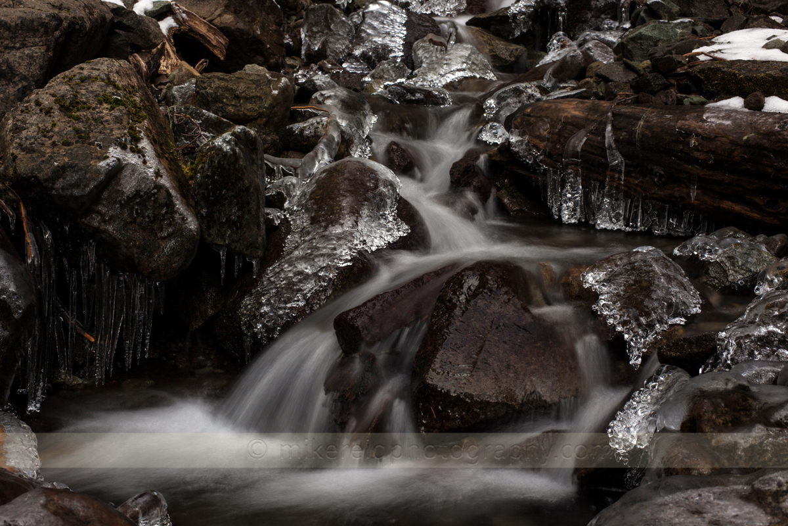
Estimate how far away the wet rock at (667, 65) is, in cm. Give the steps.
Opposite edges: (651, 68), (686, 59)
Actual size ≈ 38.3 cm
Size in the image = √((686 - 651)² + (68 - 59)²) = 36 px
Focal length ≈ 530 px
Depth = focal length · actual size / size in the image = 530 · 38.3 / 36 = 563.9 cm
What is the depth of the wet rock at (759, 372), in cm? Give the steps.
Opposite edges: (730, 370), (779, 373)
Actual size ≈ 25.0 cm
Size in the image = √((779 - 730)² + (373 - 370)²) = 49 px
Depth = focal length · actual size / size in the image = 530 · 25.0 / 49 = 270.4 cm
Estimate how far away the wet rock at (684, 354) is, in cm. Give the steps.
Opposite edges: (658, 358), (716, 347)
Actual size ≈ 35.6 cm
Size in the image = √((716 - 658)² + (358 - 347)²) = 59 px
Depth = focal length · actual size / size in the image = 530 · 35.6 / 59 = 319.8 cm
